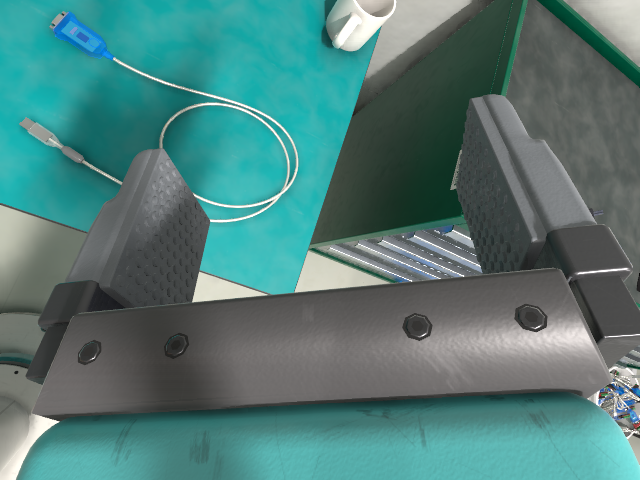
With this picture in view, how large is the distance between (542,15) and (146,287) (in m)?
0.845

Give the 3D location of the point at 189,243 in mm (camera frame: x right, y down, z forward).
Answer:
(-45, 1, 130)

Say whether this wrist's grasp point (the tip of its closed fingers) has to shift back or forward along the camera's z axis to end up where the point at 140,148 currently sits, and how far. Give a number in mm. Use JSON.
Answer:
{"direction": "forward", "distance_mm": 377}

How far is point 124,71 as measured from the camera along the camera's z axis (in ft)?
1.659

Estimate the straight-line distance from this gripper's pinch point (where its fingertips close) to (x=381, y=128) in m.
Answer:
0.906

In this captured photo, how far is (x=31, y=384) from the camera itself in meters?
0.936

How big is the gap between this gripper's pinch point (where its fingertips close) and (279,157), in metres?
0.469

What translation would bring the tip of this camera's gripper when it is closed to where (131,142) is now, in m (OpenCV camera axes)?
(-0.253, -0.107, 0.373)

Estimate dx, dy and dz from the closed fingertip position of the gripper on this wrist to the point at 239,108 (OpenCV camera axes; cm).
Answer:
(-12.0, -17.3, 43.0)

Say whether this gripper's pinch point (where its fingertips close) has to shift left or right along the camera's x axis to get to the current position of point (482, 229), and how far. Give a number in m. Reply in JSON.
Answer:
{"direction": "right", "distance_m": 0.048}

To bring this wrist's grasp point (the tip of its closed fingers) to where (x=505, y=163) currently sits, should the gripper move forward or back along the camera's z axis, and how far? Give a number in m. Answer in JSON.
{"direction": "back", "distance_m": 0.039}

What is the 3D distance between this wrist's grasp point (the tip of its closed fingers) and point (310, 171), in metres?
0.480

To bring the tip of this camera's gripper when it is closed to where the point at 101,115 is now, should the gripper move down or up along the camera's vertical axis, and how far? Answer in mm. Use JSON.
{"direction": "up", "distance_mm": 139}

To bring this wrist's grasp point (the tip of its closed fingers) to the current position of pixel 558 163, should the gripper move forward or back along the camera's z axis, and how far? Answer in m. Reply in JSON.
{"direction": "back", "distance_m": 0.043}

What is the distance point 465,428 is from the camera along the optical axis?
0.052m

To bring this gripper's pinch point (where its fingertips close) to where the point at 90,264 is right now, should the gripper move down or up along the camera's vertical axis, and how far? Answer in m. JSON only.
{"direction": "down", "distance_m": 0.031}

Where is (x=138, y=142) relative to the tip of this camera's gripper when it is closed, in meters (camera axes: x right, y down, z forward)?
(-0.245, -0.107, 0.376)

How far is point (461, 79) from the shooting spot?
0.713 m

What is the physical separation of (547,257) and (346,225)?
876mm

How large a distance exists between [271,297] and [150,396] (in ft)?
0.086
